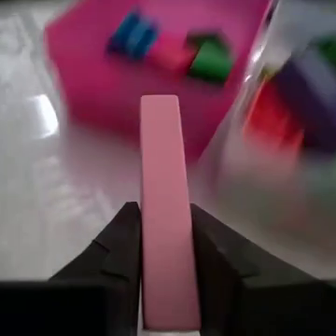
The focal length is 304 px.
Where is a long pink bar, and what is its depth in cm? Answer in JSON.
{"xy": [161, 205], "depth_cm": 9.0}
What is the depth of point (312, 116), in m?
0.169
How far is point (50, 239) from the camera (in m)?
0.174
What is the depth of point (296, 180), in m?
0.146
